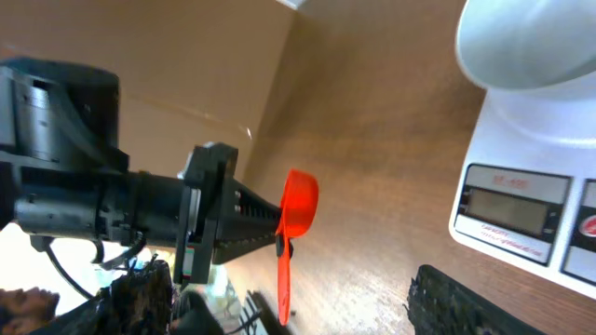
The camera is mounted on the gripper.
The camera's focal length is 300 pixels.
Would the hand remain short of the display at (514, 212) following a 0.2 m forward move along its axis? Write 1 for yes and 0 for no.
0
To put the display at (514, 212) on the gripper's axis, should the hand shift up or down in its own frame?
down
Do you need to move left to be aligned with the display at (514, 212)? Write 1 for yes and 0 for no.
0
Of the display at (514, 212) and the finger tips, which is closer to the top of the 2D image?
the display at (514, 212)
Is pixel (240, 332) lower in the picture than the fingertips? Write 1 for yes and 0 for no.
1
